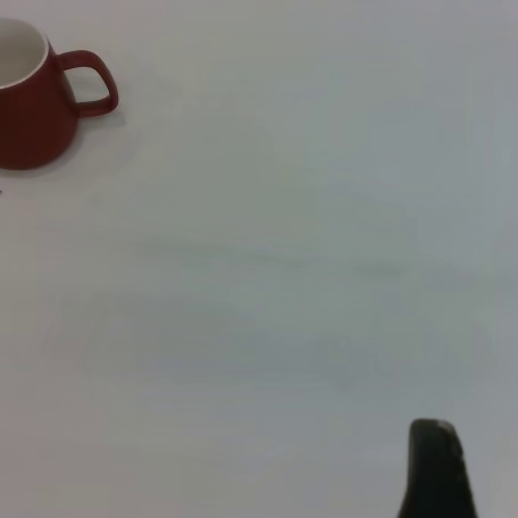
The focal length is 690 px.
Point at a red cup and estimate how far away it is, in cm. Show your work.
Location: (15, 102)
Edges: (41, 32), (41, 166)
Span in the image = 166 − 32 = 134 px
True span ≈ 10.1 cm
Depth = focal length × true span ÷ span in the image = 690 × 10.1 ÷ 134 = 52.0 cm
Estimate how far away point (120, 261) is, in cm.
52.4
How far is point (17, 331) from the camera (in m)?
0.491
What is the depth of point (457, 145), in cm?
60.3
